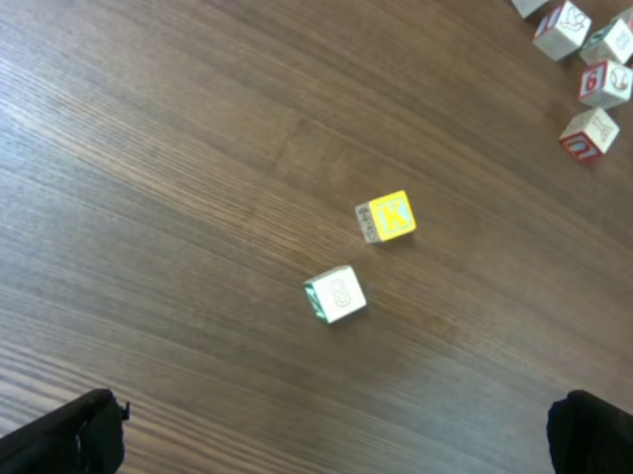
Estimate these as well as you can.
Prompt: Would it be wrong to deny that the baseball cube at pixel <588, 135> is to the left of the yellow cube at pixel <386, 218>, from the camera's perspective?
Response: No.

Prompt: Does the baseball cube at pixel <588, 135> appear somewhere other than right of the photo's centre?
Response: No.

